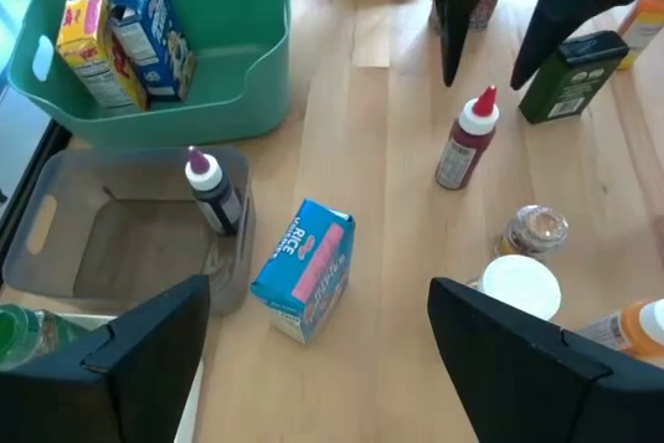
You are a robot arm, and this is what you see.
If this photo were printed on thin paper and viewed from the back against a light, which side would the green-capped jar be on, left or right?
right

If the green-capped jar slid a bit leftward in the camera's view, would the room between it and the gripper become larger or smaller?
larger

